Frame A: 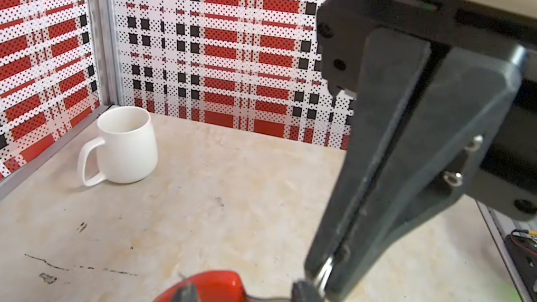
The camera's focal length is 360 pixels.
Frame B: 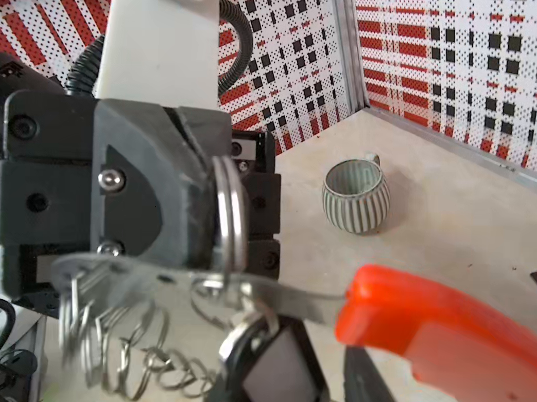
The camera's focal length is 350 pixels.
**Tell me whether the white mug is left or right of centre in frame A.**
left

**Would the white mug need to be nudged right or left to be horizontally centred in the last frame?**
left

